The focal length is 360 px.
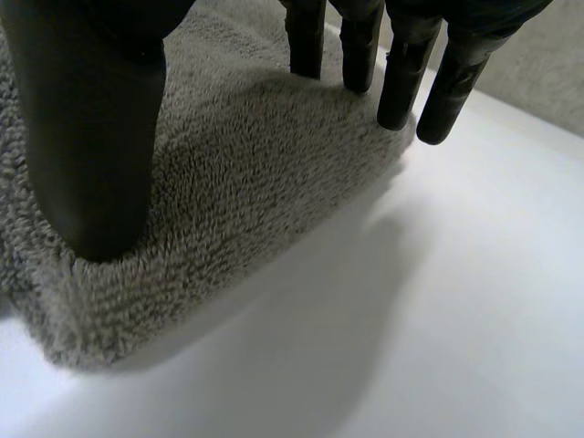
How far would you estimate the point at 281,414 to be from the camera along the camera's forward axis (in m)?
0.108

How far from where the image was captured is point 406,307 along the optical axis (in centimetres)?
15.4

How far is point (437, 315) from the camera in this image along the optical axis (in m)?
0.155

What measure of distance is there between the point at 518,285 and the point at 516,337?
37 millimetres

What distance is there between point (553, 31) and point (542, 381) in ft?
1.795

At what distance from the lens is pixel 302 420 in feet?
0.357

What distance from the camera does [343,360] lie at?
0.128 meters

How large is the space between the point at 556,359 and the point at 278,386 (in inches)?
4.84

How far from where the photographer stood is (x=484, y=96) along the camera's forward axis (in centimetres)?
55.3

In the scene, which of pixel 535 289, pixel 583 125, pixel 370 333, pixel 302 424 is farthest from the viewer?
pixel 583 125

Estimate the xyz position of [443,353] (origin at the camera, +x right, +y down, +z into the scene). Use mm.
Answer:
(60, 53, 138)

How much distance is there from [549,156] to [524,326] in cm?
29.8

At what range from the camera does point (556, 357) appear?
0.152 meters

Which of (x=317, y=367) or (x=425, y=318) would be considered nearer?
(x=317, y=367)

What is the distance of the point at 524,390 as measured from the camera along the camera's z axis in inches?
5.22

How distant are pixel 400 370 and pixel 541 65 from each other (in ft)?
1.885

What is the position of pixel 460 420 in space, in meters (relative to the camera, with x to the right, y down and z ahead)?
(0.057, 0.068, 0.119)

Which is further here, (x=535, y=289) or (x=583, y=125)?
(x=583, y=125)

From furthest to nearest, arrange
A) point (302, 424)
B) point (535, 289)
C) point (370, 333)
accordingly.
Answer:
point (535, 289) > point (370, 333) > point (302, 424)

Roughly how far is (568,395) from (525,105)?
536 mm

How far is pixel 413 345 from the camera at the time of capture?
0.138 metres

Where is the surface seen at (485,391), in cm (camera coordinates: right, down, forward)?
(7.2, 6.4, 12.9)
